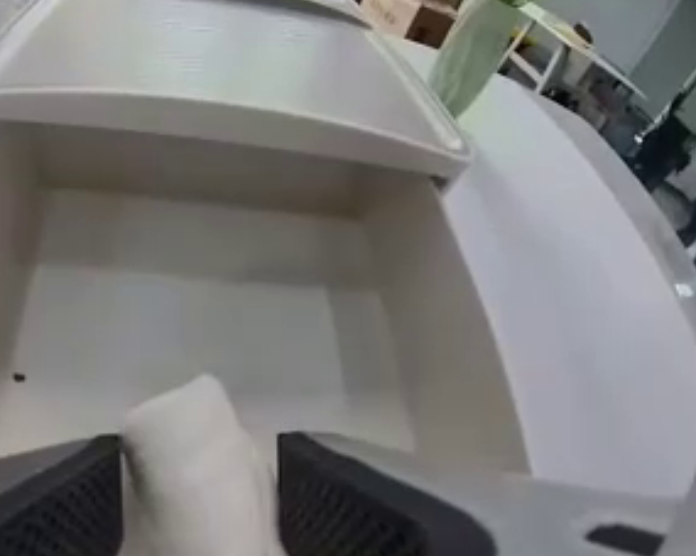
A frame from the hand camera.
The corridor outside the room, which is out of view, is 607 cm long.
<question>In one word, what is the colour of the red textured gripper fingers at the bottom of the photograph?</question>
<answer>Black</answer>
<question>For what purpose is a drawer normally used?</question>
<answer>A drawer is normally used for storing items.</answer>
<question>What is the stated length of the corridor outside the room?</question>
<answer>607 cm</answer>
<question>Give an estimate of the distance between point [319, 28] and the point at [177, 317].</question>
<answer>Roughly 17.6 cm.</answer>
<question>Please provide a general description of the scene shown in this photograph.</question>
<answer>A gripper with dark, textured fingers is positioned at an open, pale drawer, with a soft-looking white object between the fingers. The drawer unit rests on a white surface. A translucent green item, a brown cardboard box and a cluttered room are visible in the background.</answer>
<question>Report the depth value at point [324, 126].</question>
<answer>Roughly 12.0 cm.</answer>
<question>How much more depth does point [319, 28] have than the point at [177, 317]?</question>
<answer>Roughly 5.2 cm.</answer>
